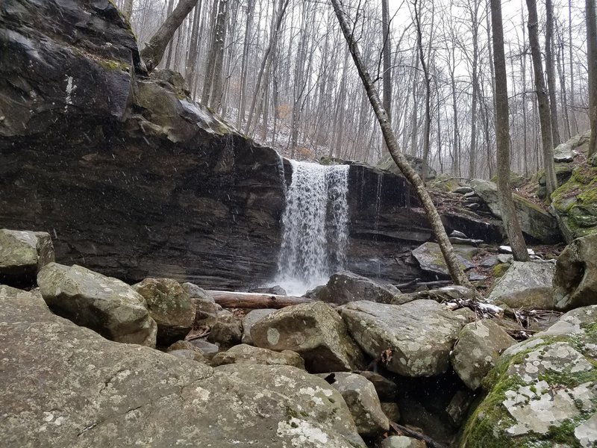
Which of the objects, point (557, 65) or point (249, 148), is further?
point (557, 65)

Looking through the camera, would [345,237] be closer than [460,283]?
No

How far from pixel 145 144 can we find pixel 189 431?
29.9 feet

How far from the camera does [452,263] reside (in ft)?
20.3

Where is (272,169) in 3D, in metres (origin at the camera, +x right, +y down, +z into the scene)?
(-0.92, -1.91, 12.22)

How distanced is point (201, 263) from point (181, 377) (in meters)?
10.2

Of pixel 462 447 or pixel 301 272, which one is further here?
pixel 301 272

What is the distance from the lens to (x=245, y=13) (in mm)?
20750

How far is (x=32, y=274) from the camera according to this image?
3.40m

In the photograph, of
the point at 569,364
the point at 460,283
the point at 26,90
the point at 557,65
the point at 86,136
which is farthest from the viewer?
the point at 557,65

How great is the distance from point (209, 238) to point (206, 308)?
23.9 feet

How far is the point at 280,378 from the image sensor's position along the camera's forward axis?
217 centimetres

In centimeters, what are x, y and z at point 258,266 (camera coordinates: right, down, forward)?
(-145, 153, 1280)

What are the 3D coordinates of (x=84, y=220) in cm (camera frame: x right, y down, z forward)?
(-599, -9, 985)

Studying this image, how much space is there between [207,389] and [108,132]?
341 inches

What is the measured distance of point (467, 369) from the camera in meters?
2.77

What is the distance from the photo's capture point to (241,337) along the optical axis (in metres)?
4.03

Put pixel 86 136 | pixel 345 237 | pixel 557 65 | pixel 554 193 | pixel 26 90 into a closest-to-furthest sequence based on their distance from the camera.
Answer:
pixel 26 90 < pixel 86 136 < pixel 554 193 < pixel 345 237 < pixel 557 65

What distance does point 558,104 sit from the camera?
23.6 m

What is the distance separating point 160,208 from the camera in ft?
36.0

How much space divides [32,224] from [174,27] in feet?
21.2

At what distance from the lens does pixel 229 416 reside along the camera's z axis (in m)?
1.72

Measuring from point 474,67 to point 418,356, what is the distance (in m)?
20.8
